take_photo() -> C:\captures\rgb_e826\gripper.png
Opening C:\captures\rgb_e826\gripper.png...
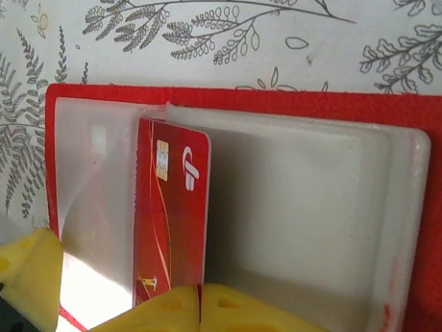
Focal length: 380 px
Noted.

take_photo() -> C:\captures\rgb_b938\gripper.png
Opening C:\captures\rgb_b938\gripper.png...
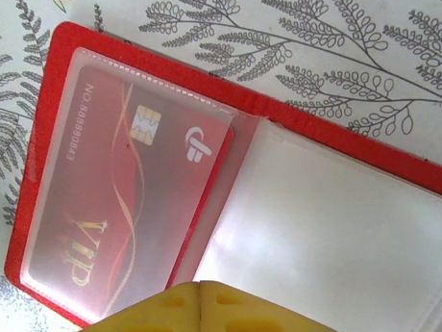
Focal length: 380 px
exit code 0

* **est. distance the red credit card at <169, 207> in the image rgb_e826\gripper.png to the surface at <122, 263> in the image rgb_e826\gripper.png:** 0.04 m
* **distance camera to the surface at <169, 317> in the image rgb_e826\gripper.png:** 0.07 m
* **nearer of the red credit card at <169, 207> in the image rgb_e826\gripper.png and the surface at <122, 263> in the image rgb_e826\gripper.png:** The red credit card at <169, 207> in the image rgb_e826\gripper.png
